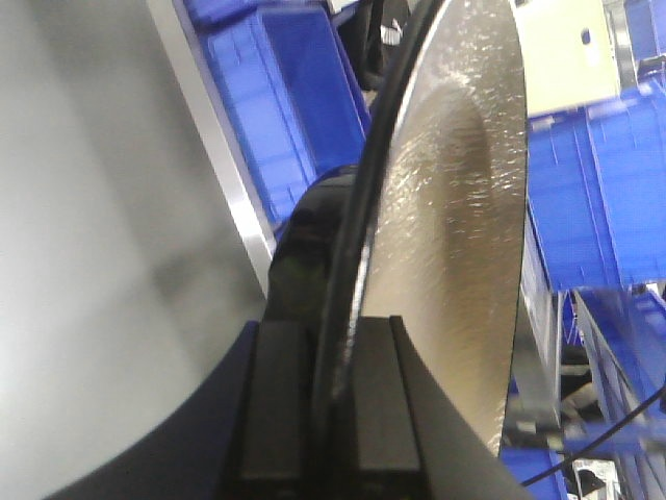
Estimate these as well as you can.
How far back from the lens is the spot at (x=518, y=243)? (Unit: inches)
9.6
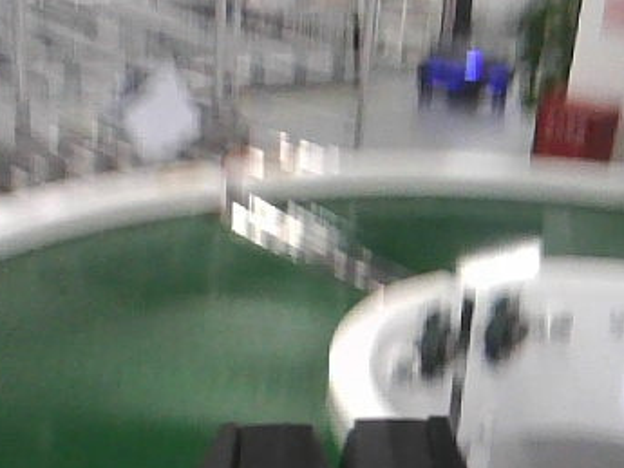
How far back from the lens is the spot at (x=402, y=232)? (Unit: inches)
56.2
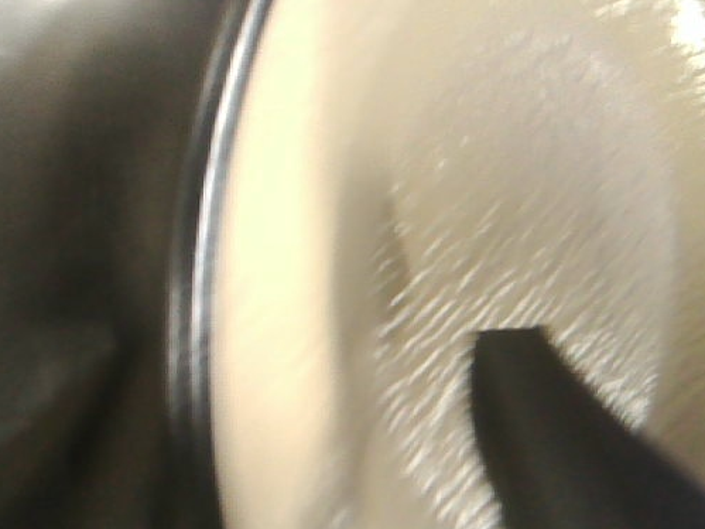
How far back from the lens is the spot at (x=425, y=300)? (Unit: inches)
5.6
